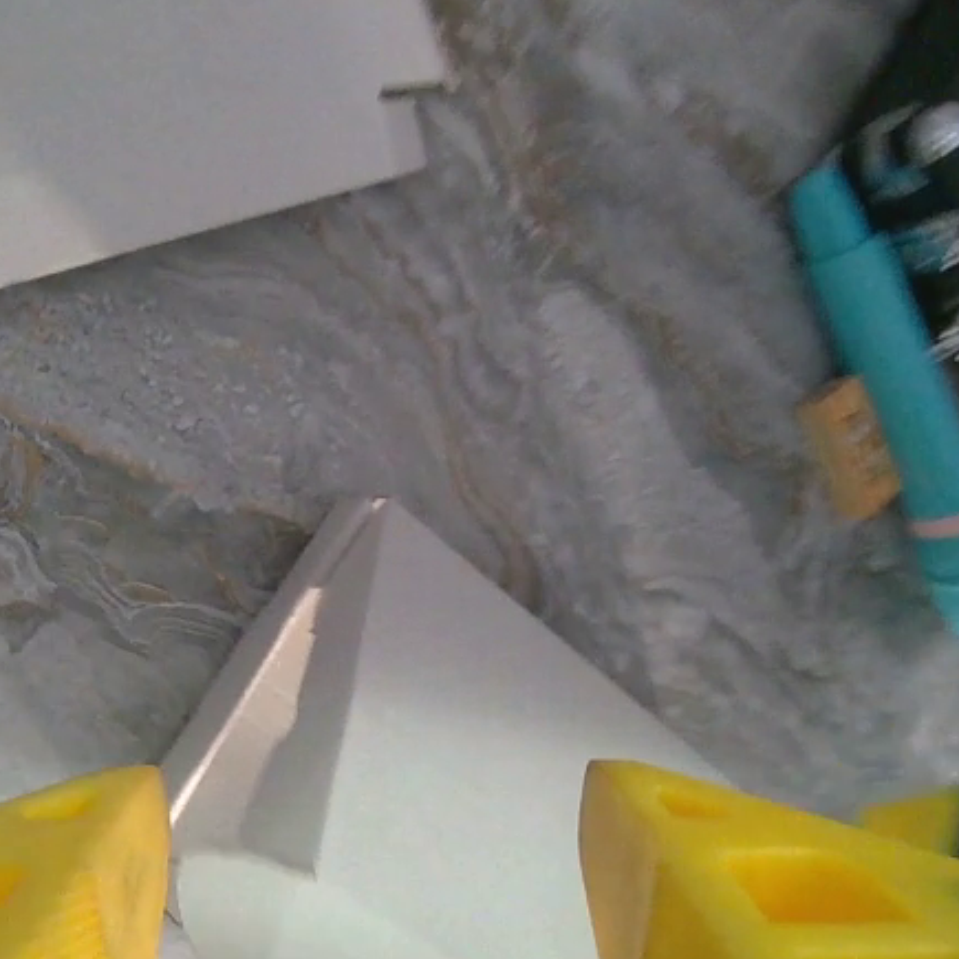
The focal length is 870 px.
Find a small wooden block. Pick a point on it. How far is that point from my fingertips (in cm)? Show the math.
Where the fingertips would meet: at (371, 811), depth: about 9.3 cm
Small wooden block: at (841, 419), depth: about 38.6 cm
Forward = object depth - fingertip depth = 38.6 - 9.3 = 29.3 cm
Right of the fingertips: about 21.5 cm
Down from the fingertips: about -6.5 cm
Distance = sqrt(forward^2 + right^2 + down^2) = sqrt(29.3^2 + 21.5^2 + (-6.5)^2) = 36.9 cm
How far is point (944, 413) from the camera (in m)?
0.384
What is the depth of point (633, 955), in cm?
7.6
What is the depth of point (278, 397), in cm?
29.3
